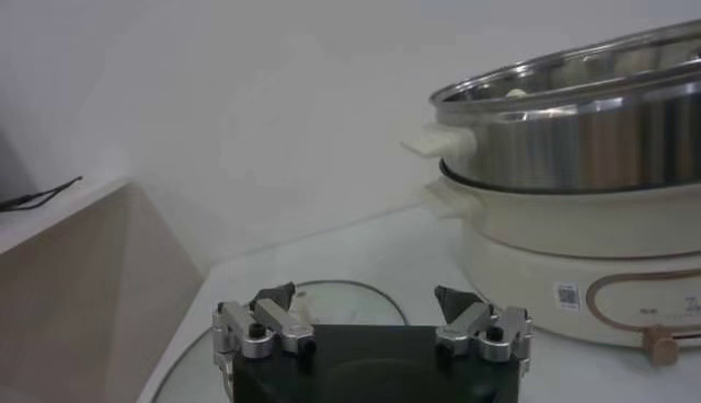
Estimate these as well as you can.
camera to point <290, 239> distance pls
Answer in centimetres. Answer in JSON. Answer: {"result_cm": 68.8}
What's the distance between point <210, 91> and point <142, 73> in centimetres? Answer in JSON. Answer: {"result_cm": 10.8}
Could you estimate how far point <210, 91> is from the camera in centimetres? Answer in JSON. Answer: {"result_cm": 59.2}
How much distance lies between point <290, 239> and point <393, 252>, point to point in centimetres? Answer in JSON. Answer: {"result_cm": 22.6}
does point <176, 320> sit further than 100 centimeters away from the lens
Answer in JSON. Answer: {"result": false}
